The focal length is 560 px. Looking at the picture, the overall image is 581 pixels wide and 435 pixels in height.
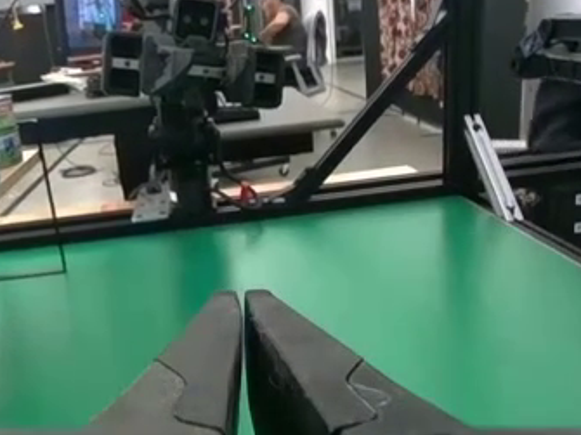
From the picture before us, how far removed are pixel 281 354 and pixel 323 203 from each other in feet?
2.270

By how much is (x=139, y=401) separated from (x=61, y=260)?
64.2 centimetres

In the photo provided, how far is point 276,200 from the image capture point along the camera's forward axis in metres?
0.759

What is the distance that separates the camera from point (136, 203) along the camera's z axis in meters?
0.793

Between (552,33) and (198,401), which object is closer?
(198,401)

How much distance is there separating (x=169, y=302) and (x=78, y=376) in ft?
0.433

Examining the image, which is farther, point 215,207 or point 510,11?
point 510,11

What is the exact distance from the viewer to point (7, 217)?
788 mm

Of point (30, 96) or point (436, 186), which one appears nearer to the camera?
point (436, 186)

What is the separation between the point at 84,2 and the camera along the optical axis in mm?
1082

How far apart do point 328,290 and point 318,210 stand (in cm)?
23.1

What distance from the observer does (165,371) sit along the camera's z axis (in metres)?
0.070

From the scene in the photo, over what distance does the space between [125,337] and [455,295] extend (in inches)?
11.51

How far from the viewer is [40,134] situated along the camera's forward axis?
98.7cm

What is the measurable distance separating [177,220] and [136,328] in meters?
0.261

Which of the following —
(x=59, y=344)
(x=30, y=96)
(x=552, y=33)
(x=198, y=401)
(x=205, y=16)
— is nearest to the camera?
(x=198, y=401)

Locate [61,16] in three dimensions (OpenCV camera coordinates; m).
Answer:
(-0.418, -0.370, 0.973)

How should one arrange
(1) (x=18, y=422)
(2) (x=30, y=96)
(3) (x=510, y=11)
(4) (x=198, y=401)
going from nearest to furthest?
(4) (x=198, y=401), (1) (x=18, y=422), (2) (x=30, y=96), (3) (x=510, y=11)

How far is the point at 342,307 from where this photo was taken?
51.7 cm

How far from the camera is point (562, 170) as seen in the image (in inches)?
32.19

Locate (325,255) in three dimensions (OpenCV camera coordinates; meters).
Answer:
(0.035, 0.041, 0.626)

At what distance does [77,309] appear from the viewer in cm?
53.7

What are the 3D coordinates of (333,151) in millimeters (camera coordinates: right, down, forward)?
(52, -85, 747)
